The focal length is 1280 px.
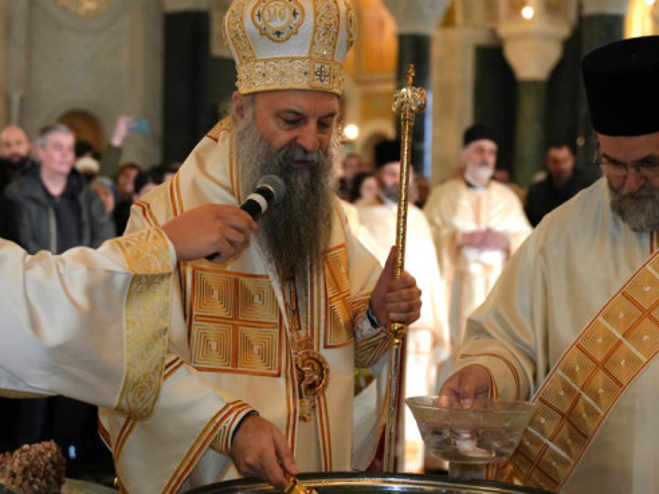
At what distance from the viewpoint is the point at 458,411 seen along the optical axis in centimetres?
216

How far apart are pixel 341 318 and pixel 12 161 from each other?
23.0ft

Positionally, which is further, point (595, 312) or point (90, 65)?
point (90, 65)

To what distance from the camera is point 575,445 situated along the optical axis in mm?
2607

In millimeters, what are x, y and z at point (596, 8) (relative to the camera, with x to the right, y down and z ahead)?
(2414, -2152, 11713)

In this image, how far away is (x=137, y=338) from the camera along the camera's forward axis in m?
2.05

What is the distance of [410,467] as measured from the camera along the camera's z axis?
7778mm

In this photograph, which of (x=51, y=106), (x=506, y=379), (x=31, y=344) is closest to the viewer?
(x=31, y=344)

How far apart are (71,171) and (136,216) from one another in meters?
4.51

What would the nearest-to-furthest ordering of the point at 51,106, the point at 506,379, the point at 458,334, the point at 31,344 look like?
the point at 31,344 < the point at 506,379 < the point at 458,334 < the point at 51,106

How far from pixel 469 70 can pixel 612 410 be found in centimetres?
1712

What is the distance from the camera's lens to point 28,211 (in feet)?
22.1

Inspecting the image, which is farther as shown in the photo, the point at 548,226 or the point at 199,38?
the point at 199,38

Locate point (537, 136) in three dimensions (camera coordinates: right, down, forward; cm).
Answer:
(297, -158, 1846)

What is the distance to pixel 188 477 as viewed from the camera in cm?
237

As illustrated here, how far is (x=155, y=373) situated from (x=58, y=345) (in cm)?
22

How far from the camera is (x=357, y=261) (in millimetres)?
2914

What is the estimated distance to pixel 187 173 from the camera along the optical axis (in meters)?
2.68

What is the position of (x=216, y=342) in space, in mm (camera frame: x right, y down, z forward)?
(-223, 190, 2537)

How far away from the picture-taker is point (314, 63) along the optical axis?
266 centimetres

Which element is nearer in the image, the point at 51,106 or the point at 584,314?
the point at 584,314

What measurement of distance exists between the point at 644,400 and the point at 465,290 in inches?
239

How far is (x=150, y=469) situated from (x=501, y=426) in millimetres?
664
